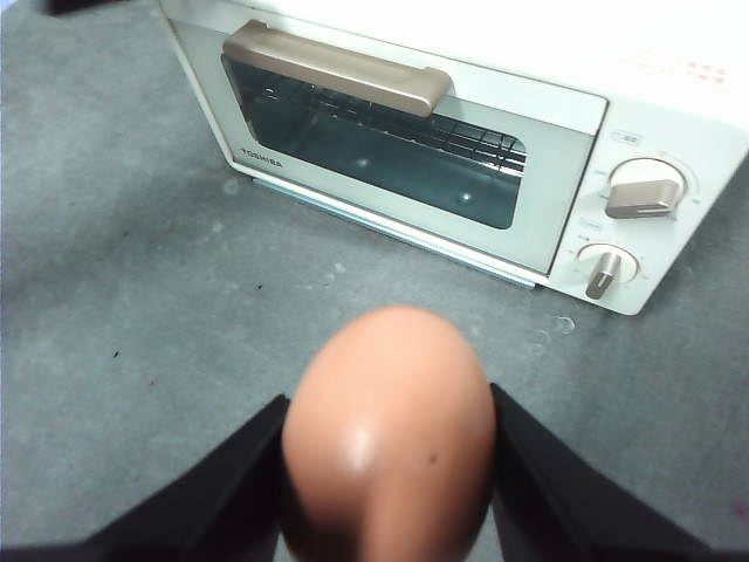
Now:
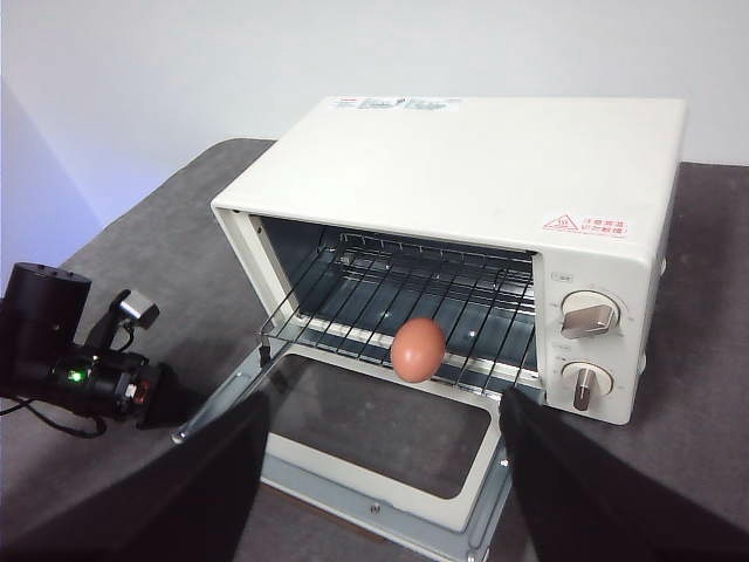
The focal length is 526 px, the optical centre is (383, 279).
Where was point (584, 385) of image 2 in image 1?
[607, 272]
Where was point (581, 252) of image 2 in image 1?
[666, 105]
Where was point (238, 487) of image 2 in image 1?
on the gripper
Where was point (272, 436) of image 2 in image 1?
[223, 292]
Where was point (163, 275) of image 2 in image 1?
[85, 81]
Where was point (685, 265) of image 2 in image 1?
hidden
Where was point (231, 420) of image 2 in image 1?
on the gripper
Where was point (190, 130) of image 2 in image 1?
out of view
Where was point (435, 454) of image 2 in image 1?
hidden
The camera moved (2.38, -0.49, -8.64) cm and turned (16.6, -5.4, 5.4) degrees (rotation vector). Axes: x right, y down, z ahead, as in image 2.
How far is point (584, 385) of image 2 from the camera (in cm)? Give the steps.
Match in image 1: (607, 272)
Lens distortion: small
With the camera's turn undone = (607, 272) rotated by (-16.6, 5.4, -5.4) degrees = (683, 406)
Disparity in x = 683 - 584 = 99 px
Pixels from centre = 683 - 383 = 300 px
Depth = (focal length * move right - pixels from centre * move ahead) / disparity = (526 * 2.38 - 300 * (-8.64)) / 99 = (1251.88 - (-2592)) / 99 = 3843.88 / 99 = 38.8 cm
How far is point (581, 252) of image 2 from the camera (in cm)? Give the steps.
Match in image 1: (666, 105)
Lens distortion: small
With the camera's turn undone = (666, 105) rotated by (-16.6, 5.4, -5.4) degrees = (703, 231)
Disparity in x = 703 - 581 = 122 px
Pixels from centre = 703 - 383 = 320 px
Depth = (focal length * move right - pixels from centre * move ahead) / disparity = (526 * 2.38 - 320 * (-8.64)) / 122 = (1251.88 - (-2764.8)) / 122 = 4016.68 / 122 = 32.9 cm
